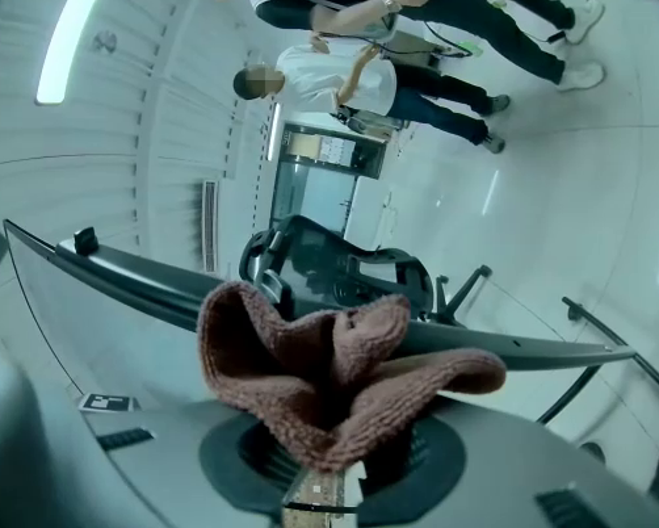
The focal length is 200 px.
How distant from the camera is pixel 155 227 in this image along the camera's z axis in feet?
5.458

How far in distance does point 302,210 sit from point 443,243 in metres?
4.107

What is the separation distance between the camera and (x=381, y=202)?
3.500 meters

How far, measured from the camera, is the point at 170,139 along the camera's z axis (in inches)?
65.98

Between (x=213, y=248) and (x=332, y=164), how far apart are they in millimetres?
3371

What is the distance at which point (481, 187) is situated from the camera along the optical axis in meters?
1.040

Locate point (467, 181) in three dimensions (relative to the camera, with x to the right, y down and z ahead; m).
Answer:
(0.982, -0.597, 1.188)

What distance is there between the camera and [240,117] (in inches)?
106.81

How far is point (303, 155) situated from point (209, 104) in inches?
106.16

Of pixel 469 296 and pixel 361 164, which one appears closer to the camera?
pixel 469 296

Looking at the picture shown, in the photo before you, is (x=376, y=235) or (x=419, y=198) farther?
(x=376, y=235)

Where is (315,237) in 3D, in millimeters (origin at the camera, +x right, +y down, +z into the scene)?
(-61, -118, 864)

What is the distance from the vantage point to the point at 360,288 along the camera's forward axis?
0.780m

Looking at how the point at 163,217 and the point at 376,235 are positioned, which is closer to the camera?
the point at 163,217

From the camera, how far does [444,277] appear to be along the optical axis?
1.235 meters

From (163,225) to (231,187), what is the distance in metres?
1.300

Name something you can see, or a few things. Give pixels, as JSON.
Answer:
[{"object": "brownish-red cloth", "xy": [327, 363]}]

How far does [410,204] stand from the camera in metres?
2.253
